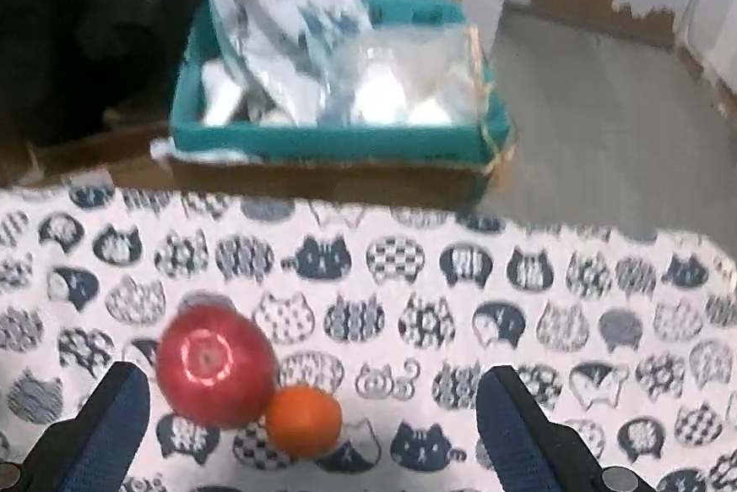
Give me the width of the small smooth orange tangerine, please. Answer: Around 0.043 m, I'd say.
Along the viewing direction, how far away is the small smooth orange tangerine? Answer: I'd say 0.272 m.
